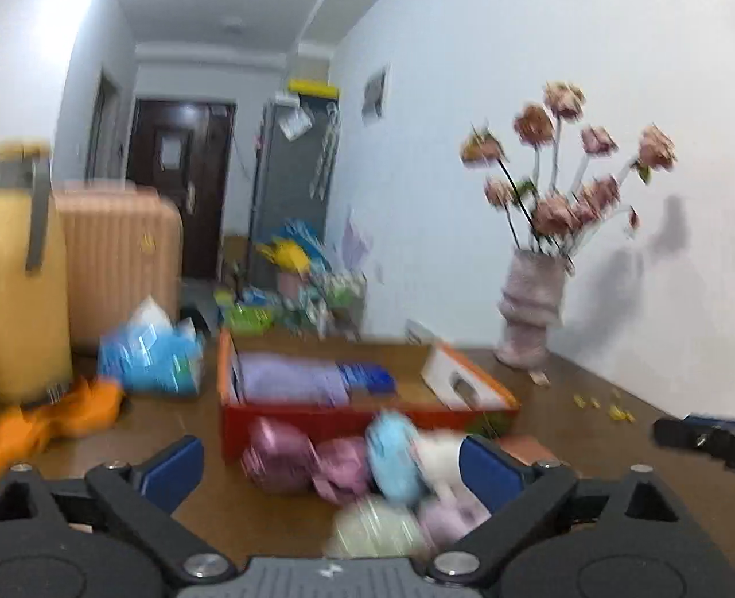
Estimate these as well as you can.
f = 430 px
1. In terms of distance to the camera, which is greater: the brown bench at x=593, y=440 or the tall yellow flask at x=19, y=289?
the brown bench
2. Is the light-blue wipes packet at x=151, y=356 further away from the camera than the orange cloth at x=31, y=433? (yes/no)
yes
3. From this vantage point, how far off is the lilac pouch at x=290, y=382?
20.9 inches
4. I want to know how far the orange cloth at x=31, y=433 is from the brown bench at x=593, y=440.
27.8 inches
5. Depth reading at the blue tissue pack at x=366, y=377?
23.3 inches
6. Depth to the surface at x=396, y=185, please.
80.9 inches
